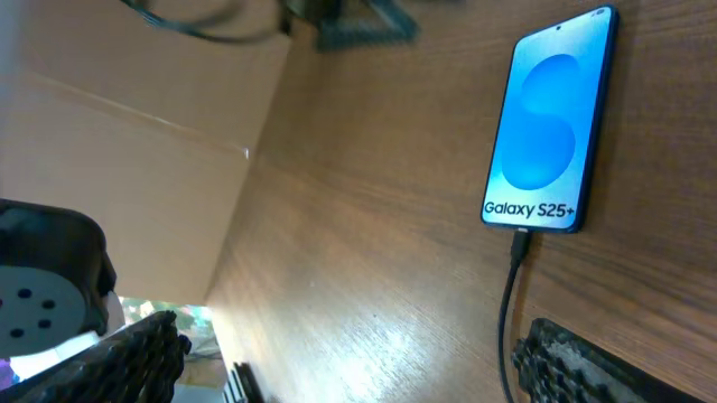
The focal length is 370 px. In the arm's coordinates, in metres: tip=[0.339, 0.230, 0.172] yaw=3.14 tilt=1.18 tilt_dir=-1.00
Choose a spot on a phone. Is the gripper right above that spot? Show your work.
Phone: at (543, 149)
Spot straight below the gripper: (628, 359)
Error right in the picture ≈ -0.010 m
Error up in the picture ≈ 0.137 m
Picture right, in the arm's axes = (cos(yaw), sin(yaw)) = (cos(3.14), sin(3.14)) = (-1.000, 0.002)
Picture up, in the arm's axes = (-sin(yaw), cos(yaw)) = (-0.002, -1.000)
Move = error right × picture right + error up × picture up = -0.010 × (-1.000, 0.002) + 0.137 × (-0.002, -1.000) = (0.010, -0.137) m
Goal = tip + move = (0.339, 0.230) + (0.010, -0.137) = (0.349, 0.093) m
Length of the move = √(0.010² + (-0.137)²) = 0.137 m
Lined up (within 0.02 m)? 0.137 ≥ 0.02, so no
